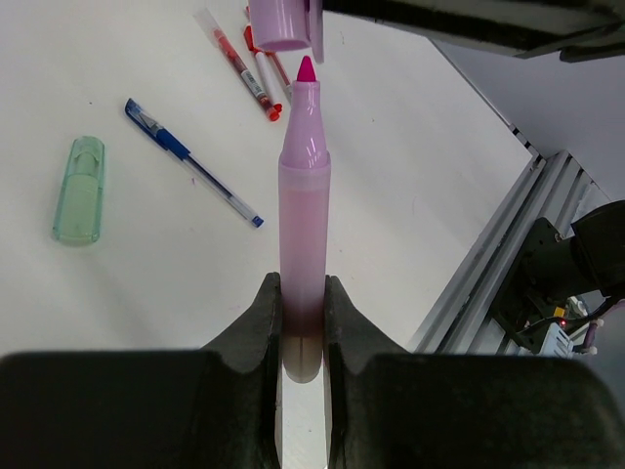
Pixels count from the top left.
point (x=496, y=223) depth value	19 in
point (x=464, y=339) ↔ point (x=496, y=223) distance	7 in
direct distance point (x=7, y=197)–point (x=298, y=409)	10 in
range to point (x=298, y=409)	11 in
